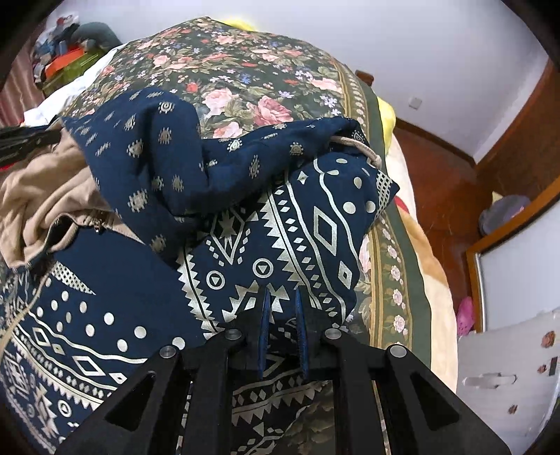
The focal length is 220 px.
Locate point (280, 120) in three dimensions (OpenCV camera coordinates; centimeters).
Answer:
(-0.1, -13.3, 22.1)

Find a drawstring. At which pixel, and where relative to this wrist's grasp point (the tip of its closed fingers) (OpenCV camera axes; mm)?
(355, 143), offset (54, -106, 14)

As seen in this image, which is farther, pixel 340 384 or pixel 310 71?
pixel 310 71

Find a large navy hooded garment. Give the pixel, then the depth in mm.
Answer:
(140,291), 112 mm

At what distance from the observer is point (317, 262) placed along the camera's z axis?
0.384ft

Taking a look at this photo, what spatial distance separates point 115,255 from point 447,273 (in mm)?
1184

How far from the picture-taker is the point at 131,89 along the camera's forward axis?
211 millimetres

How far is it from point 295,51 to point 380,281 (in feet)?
1.59

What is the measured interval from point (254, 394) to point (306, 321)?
0.182 feet

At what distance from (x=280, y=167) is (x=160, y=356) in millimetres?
117

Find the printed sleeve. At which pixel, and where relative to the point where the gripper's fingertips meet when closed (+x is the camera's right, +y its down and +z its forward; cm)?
[315, 224], offset (1.8, -4.3, -0.7)

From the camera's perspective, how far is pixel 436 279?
167mm

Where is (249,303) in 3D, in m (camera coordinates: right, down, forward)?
(-0.018, 0.038, 0.116)

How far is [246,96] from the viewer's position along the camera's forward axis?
0.23m

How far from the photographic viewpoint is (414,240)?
19.3 centimetres

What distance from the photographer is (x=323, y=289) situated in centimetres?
11.5

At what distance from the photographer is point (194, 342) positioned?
0.10m

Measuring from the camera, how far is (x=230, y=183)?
11.1 cm

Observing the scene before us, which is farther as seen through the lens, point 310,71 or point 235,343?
point 310,71

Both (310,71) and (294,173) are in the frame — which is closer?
(294,173)
